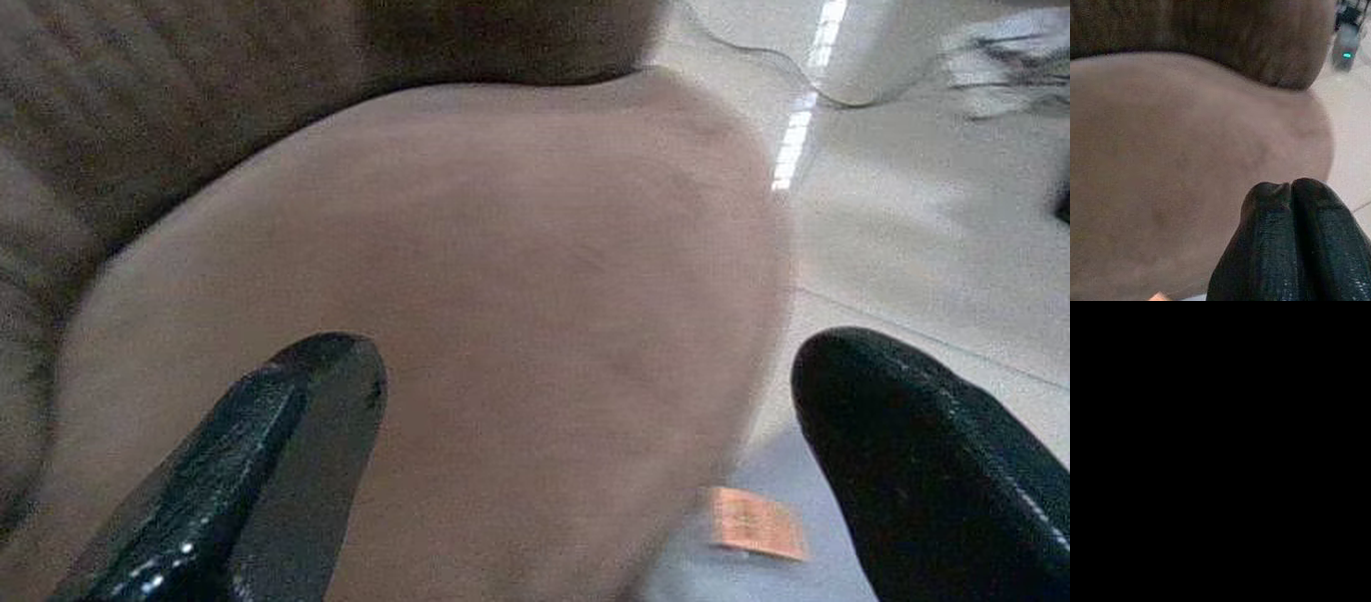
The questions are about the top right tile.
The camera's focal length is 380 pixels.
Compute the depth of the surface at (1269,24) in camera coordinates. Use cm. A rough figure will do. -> 68 centimetres
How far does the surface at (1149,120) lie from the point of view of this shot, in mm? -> 615 millimetres
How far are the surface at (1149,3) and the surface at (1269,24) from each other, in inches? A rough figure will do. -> 10 inches
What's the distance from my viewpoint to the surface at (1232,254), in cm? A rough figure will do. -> 7 centimetres
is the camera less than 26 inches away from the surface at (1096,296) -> yes
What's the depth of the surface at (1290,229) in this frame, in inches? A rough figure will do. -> 3 inches
